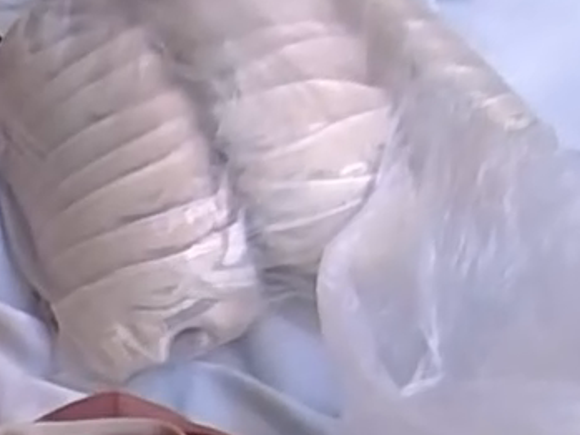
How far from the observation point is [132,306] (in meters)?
0.77

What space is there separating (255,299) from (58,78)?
0.25 m

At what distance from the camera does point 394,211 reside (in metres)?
0.84

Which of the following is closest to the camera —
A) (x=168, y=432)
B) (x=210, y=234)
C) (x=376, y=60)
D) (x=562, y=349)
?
(x=168, y=432)

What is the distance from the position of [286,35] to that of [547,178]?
0.24 metres

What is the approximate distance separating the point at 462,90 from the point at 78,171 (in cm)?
34.7

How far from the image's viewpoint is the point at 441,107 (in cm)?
89.6

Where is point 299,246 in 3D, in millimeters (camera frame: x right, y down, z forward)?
(7, 23, 794)

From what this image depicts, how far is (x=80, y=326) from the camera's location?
31.07 inches

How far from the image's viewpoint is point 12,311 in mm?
807

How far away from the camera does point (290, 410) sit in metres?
0.75

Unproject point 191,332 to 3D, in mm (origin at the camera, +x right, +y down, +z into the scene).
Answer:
(-78, 92, 789)

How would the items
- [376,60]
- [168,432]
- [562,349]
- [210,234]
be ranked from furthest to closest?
[376,60], [210,234], [562,349], [168,432]

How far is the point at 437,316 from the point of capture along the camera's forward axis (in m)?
0.78

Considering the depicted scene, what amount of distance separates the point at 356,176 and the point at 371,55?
12.9 centimetres

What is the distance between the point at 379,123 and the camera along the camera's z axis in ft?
2.77

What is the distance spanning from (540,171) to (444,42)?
0.20 m

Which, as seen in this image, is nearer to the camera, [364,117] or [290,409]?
[290,409]

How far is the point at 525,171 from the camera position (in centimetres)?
75.8

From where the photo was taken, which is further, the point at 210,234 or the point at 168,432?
the point at 210,234

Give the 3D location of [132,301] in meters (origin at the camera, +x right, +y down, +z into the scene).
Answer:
(-0.122, 0.065, 0.765)

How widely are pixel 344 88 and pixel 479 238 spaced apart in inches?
6.39

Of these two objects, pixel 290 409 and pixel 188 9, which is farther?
pixel 188 9
